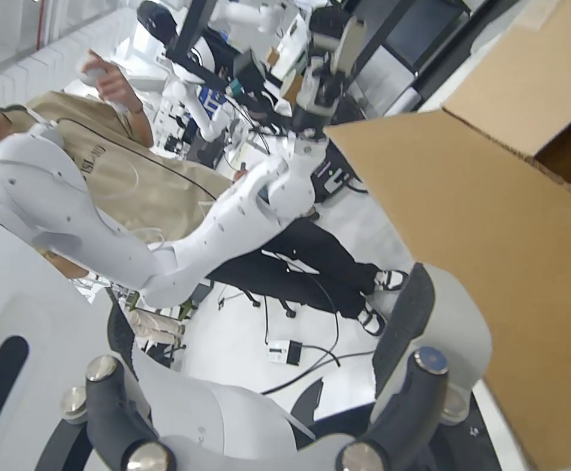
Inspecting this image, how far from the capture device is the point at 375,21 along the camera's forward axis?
66.7 centimetres

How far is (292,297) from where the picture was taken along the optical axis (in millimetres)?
1086

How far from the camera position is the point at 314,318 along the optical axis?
5.078 feet

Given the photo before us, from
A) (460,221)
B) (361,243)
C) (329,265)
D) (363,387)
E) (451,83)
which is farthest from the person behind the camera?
(361,243)

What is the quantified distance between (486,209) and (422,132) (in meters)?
0.104

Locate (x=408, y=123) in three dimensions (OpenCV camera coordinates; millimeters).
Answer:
(107, -95, 267)

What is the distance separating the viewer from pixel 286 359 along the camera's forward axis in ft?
4.630

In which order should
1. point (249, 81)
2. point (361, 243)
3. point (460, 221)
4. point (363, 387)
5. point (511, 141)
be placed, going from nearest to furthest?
point (460, 221) → point (511, 141) → point (249, 81) → point (363, 387) → point (361, 243)

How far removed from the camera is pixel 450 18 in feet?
3.913

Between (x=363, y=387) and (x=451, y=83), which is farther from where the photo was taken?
(x=363, y=387)

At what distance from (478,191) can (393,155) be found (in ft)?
0.210

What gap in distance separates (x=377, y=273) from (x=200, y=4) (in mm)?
1072

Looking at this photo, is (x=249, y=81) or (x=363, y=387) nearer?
(x=249, y=81)

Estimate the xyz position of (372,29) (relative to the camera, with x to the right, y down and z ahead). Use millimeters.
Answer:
(186, -441, 654)

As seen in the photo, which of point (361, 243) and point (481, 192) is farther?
point (361, 243)

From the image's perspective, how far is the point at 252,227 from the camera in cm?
50.0

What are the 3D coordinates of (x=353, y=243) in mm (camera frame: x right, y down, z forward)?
(346, 76, 1569)

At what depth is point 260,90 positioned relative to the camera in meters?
0.396

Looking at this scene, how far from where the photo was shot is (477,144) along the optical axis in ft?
0.756

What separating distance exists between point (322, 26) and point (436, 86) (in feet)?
2.431

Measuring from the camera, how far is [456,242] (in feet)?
0.495

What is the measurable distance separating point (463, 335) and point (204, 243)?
0.479m

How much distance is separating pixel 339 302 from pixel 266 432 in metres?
0.798
